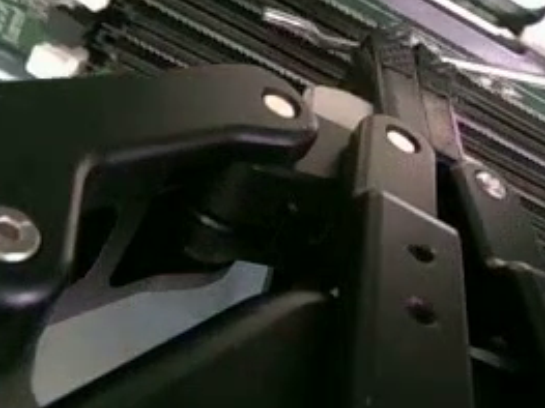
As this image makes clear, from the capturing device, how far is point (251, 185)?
0.351 ft

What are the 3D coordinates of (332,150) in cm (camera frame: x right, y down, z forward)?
(0.9, -0.8, 11.8)

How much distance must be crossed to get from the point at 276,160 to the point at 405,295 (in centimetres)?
3.2

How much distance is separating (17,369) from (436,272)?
0.143ft

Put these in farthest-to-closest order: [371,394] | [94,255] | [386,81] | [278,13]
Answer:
[278,13], [386,81], [94,255], [371,394]

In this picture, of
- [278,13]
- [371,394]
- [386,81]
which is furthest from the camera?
[278,13]

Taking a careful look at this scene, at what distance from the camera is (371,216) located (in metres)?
0.095

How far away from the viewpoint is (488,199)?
0.118 m

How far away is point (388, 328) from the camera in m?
0.078

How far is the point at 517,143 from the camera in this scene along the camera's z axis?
0.602ft

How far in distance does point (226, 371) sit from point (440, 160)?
0.198ft

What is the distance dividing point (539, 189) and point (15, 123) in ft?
0.453

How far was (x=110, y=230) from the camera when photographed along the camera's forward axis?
0.318 feet

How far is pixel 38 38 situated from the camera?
0.181 metres

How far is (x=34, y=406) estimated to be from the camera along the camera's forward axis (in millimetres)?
74

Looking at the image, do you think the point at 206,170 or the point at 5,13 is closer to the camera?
the point at 206,170

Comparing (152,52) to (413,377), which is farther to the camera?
(152,52)

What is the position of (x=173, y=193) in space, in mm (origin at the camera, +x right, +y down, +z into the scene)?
(-13, -1, 108)

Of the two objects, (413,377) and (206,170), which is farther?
(206,170)

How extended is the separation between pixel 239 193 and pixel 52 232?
0.034 meters

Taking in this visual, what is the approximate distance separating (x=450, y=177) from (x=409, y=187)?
18 millimetres

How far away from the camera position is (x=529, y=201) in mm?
194

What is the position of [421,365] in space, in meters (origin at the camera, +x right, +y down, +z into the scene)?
(0.014, 0.015, 0.075)
